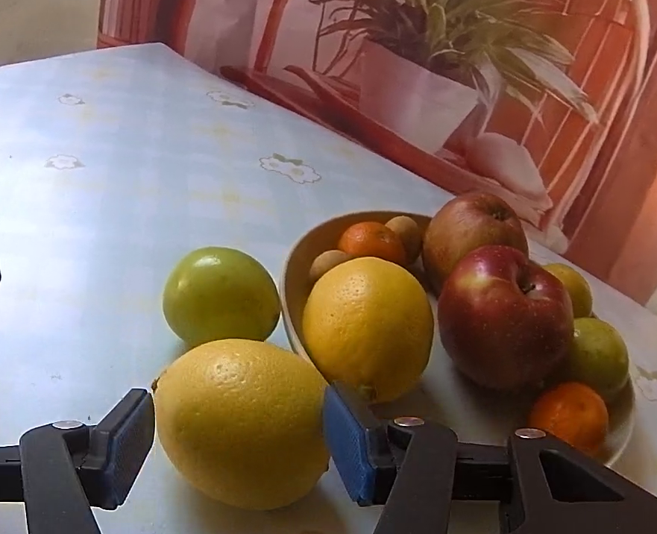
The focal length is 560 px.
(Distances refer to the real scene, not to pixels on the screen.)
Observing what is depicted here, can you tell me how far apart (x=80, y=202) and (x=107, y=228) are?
0.031 meters

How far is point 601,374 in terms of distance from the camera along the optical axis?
0.812 ft

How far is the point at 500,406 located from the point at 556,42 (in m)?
0.370

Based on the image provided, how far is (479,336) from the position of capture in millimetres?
236

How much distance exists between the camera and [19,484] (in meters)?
0.078

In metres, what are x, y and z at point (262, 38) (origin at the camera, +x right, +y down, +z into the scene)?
(-0.074, -0.280, 0.642)

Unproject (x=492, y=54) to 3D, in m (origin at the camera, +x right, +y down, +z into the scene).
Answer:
(0.166, -0.204, 0.503)

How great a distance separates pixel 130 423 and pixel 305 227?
0.825ft

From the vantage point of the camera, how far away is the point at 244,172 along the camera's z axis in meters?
0.386

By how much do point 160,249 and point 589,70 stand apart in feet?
1.373

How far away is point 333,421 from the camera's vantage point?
0.415 feet

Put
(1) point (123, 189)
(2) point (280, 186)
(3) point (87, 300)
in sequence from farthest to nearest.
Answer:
(2) point (280, 186) > (1) point (123, 189) > (3) point (87, 300)

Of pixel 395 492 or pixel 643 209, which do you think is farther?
pixel 643 209

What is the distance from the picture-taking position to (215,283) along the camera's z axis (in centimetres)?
22.1

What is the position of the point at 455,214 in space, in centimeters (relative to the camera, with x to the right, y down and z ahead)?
(7.1, -2.9, 30.4)

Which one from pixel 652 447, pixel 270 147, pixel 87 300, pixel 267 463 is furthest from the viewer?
pixel 270 147

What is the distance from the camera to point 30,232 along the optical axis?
270 millimetres

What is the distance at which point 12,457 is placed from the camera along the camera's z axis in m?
0.079

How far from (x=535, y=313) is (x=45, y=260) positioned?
0.773 feet

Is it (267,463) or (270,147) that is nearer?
(267,463)

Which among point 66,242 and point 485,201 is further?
point 485,201

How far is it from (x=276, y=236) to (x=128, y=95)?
0.754 feet

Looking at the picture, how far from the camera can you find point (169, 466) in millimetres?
190
